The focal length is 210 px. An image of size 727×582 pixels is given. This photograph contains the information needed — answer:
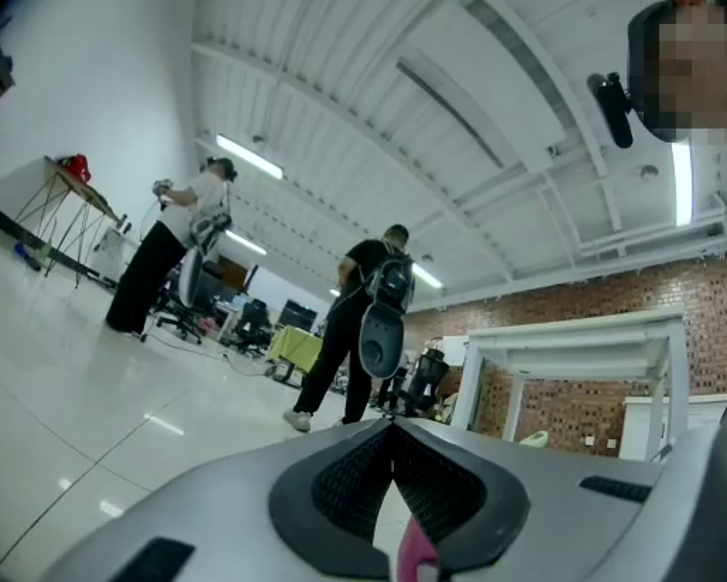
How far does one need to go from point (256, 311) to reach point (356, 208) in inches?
109.34

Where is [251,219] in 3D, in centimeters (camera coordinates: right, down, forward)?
(-277.1, -179.4, 501.8)

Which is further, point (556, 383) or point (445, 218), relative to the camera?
point (445, 218)

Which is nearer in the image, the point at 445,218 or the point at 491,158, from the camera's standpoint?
the point at 491,158

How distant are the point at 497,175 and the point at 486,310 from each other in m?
2.22

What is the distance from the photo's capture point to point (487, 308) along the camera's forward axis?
3.36m

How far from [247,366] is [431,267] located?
3.69 m

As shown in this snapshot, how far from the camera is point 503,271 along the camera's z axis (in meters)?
3.10

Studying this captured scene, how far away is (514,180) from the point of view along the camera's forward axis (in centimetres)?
196.8

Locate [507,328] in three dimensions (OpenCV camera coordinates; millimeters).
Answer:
(563, 139, 722)

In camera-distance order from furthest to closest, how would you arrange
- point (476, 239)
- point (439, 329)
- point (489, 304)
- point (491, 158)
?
1. point (439, 329)
2. point (489, 304)
3. point (476, 239)
4. point (491, 158)

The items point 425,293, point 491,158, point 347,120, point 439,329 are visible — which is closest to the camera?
point 491,158

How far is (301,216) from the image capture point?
14.083ft

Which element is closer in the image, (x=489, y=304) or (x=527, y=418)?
(x=527, y=418)

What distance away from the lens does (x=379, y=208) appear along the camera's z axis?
334.9cm

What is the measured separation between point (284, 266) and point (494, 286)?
554.8cm

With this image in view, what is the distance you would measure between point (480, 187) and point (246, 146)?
3.57m

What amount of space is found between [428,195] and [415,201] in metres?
0.40

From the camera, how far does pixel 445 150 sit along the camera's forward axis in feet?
6.96

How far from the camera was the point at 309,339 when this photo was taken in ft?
8.85

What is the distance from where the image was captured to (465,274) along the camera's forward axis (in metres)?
3.95

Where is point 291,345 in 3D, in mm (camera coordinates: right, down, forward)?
(-914, 671, 2595)

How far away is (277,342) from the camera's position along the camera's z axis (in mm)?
2618
